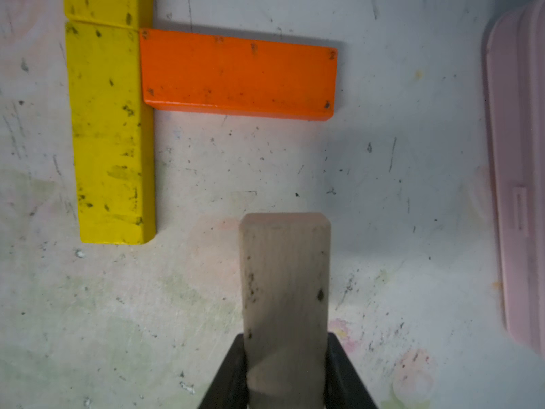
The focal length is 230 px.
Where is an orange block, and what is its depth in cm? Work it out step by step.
Position in the image: (212, 74)
Endpoints: (141, 68), (334, 86)
Size in the image = sqrt((334 - 141)^2 + (86 - 68)^2) = 194 px
Real size ≈ 8.9 cm
Distance from the camera = focal length * real size / size in the image = 230 * 8.9 / 194 = 10.6 cm
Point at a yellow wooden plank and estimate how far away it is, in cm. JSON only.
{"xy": [110, 112], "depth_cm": 10.4}
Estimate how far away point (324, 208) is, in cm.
13.5
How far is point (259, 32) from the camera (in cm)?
11.8
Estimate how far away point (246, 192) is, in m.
0.129
